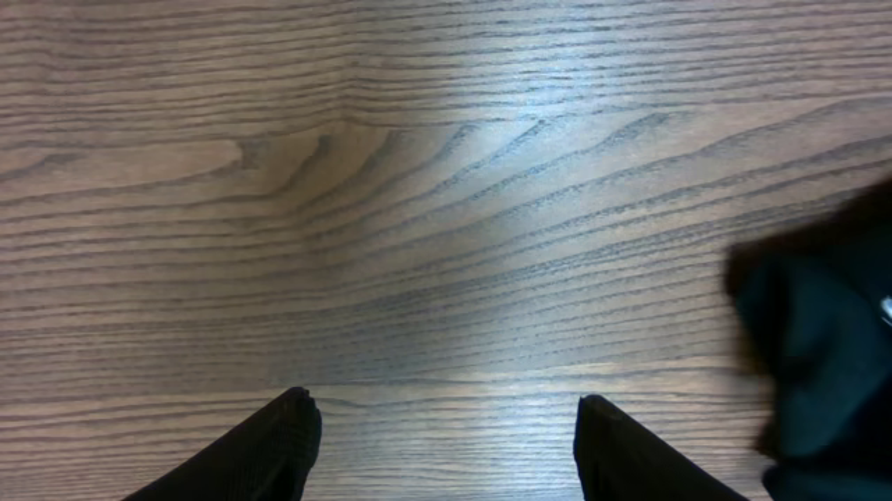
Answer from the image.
Q: In the direction the gripper is pointing, how far off is the dark cloth near column 813, row 294?
a) 27.7 centimeters
b) 10.4 centimeters
c) 17.0 centimeters
d) 6.4 centimeters
A: b
Q: Which way, and how far, should the hand shift sideways to be centered on the dark cloth near column 813, row 294?
a) right 16.7 centimeters
b) left 16.7 centimeters
A: a
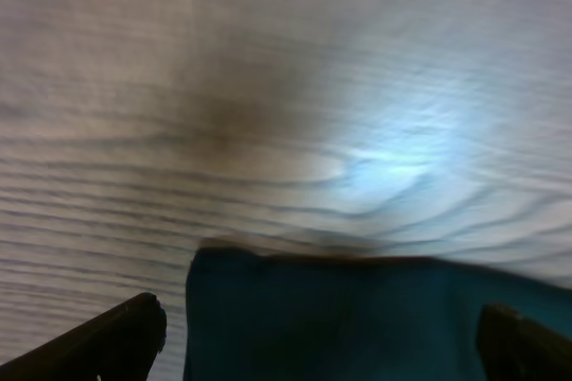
Q: In the direction the gripper is pointing, how far off is the garment near column 309, row 321?
a) 3.4 centimeters
b) 5.0 centimeters
c) 7.5 centimeters
A: b
Q: Which way, and how far, should the hand shift sideways to be centered on the garment near column 309, row 321?
A: left 0.5 centimeters
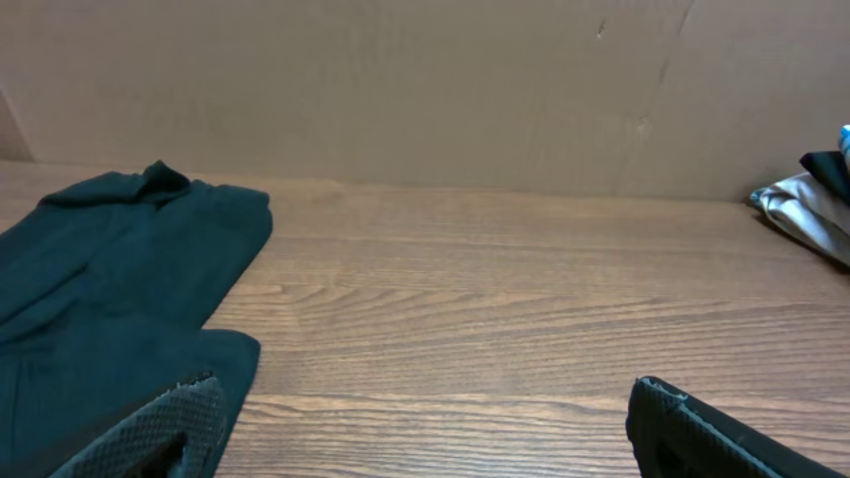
Q: In the direction the gripper is pointing, how far off is the black garment near column 130, row 250?
a) 57.9 centimeters
b) 28.2 centimeters
c) 243.8 centimeters
d) 118.8 centimeters
A: b
Q: Which way, and how far, should the hand shift sideways to be centered on the black garment near column 130, row 250?
a) left 27.5 centimeters
b) right 27.5 centimeters
A: a
